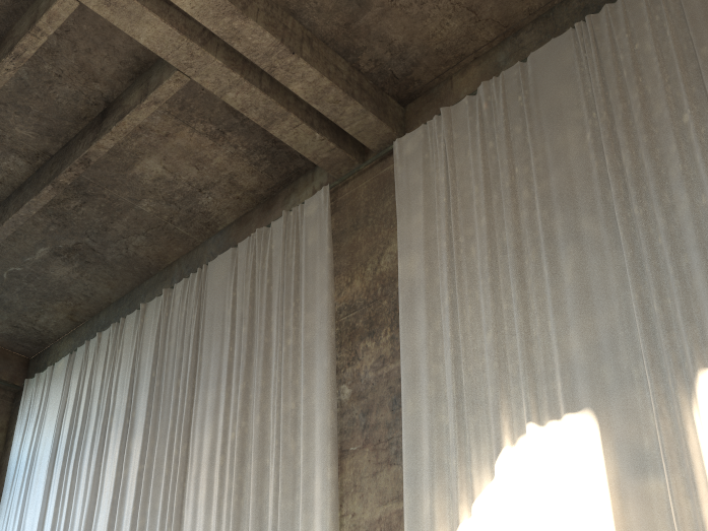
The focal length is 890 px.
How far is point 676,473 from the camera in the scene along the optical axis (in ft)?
21.4

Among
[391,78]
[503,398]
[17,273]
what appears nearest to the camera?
[503,398]

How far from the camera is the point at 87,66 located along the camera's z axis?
10.8 m

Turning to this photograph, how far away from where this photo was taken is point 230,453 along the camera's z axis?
10528 millimetres

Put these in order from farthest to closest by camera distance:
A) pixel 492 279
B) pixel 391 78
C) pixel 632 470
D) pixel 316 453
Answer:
pixel 391 78, pixel 316 453, pixel 492 279, pixel 632 470

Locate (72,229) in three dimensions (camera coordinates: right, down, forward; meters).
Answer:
(-4.19, -0.52, 13.34)

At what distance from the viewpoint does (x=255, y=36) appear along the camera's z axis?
32.1 ft

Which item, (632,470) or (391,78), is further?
(391,78)

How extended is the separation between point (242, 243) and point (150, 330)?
2.12 m

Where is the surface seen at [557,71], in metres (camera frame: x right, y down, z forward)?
(2.08, -1.98, 9.38)

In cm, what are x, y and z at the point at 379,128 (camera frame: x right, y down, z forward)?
(30, -163, 1090)

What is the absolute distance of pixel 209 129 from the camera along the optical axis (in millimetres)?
11664

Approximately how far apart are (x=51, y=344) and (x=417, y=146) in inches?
346

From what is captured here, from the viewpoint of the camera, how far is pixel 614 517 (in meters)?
6.69

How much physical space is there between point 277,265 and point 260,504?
3214 millimetres

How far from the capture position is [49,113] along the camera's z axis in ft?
37.5

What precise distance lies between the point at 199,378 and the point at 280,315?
164 cm

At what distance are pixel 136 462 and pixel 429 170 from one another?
559 cm

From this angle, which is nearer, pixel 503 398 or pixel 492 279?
pixel 503 398

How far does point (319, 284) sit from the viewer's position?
10.7m

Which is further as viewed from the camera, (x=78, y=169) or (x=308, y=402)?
(x=78, y=169)

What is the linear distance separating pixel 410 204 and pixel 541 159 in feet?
5.67

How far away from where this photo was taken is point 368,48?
34.8 ft
